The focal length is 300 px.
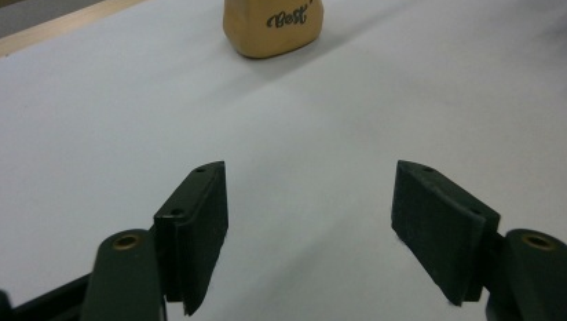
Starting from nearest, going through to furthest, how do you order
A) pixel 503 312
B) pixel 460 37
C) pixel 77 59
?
pixel 503 312 → pixel 460 37 → pixel 77 59

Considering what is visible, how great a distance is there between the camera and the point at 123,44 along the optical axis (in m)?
0.284

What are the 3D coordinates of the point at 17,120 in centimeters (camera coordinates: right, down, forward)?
(-20.4, -3.1, 22.9)

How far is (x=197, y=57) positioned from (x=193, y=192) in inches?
8.30

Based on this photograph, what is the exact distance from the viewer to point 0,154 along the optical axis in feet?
0.684

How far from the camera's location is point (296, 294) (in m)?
0.140

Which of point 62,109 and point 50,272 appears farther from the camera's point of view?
point 62,109

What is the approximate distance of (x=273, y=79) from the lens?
235 millimetres

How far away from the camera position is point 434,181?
8.5 centimetres

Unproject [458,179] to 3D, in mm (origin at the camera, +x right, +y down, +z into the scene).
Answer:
(101, 11, 169)

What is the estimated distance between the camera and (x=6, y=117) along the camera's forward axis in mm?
232

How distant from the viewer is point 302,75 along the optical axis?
235 millimetres

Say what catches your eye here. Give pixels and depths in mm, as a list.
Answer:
- pen holder (273, 24): 223 mm

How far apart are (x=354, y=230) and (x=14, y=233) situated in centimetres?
19.1

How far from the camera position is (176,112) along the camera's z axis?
22.1 centimetres

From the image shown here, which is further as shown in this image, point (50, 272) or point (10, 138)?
point (10, 138)

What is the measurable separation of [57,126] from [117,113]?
4.5 centimetres

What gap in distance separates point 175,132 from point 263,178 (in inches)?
2.97
